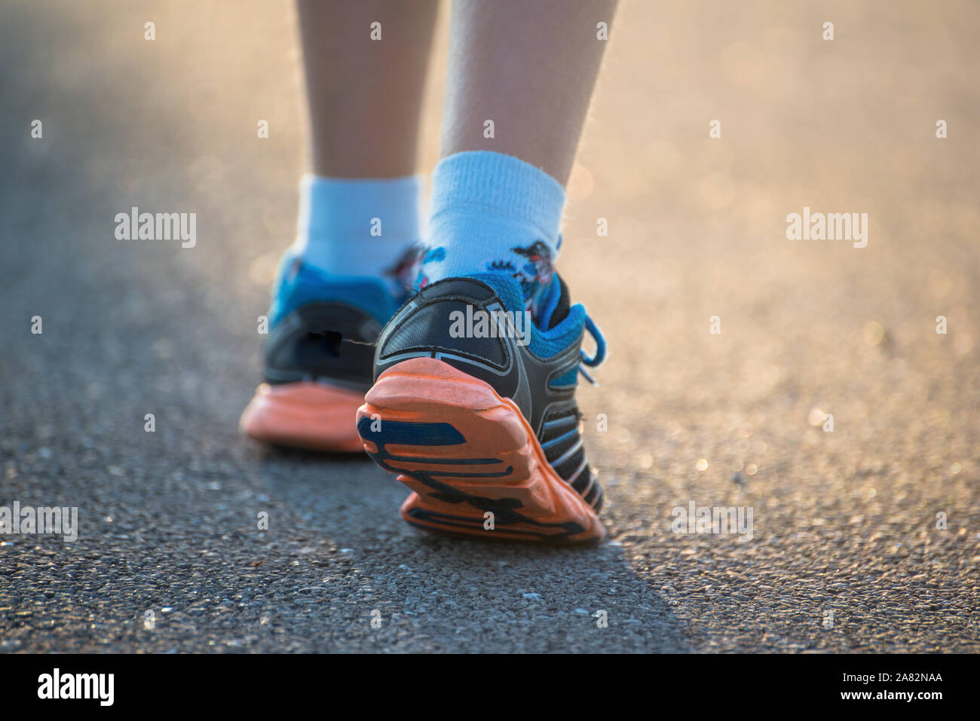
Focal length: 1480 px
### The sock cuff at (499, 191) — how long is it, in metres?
0.071 metres

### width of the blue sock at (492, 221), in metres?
0.075 metres

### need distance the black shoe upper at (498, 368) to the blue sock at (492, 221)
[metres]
0.086 metres

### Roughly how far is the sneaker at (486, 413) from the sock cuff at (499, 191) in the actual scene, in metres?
0.129 metres

